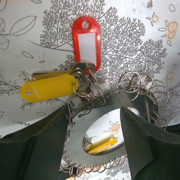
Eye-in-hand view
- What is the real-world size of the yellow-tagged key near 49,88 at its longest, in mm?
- 49 millimeters
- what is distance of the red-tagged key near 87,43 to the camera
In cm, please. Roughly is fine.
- 12 centimeters
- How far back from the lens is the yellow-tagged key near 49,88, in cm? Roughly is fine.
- 12 centimeters
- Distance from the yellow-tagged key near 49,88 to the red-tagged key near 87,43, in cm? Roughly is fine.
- 5 centimeters
